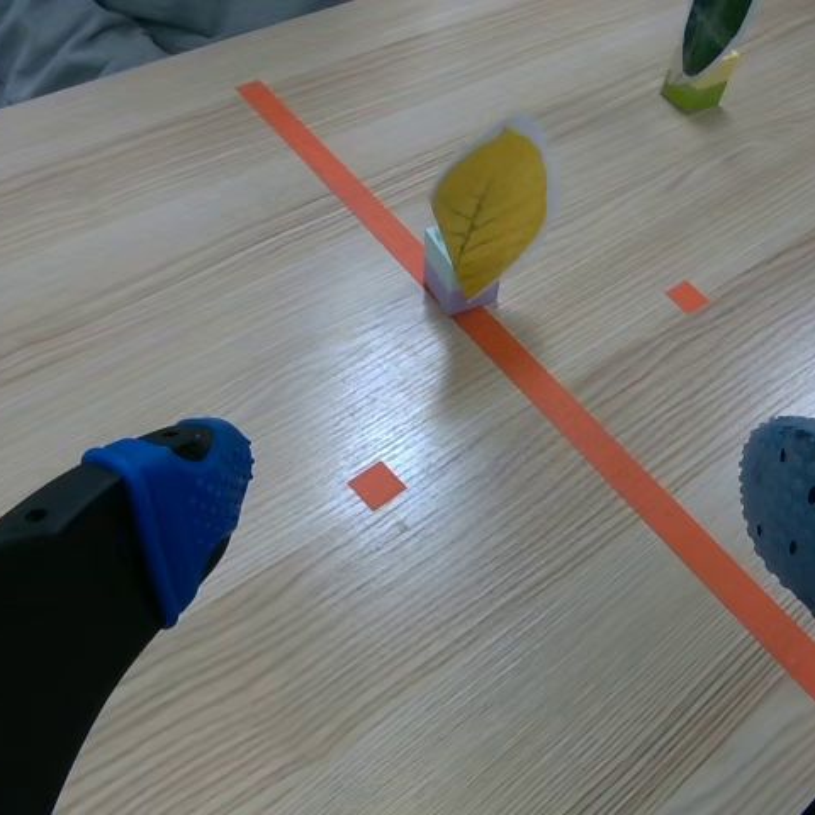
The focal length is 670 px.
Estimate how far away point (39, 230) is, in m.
0.391
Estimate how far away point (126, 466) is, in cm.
8.5
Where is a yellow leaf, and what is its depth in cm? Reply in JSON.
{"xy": [489, 204], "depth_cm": 31.1}
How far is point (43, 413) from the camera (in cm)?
32.8
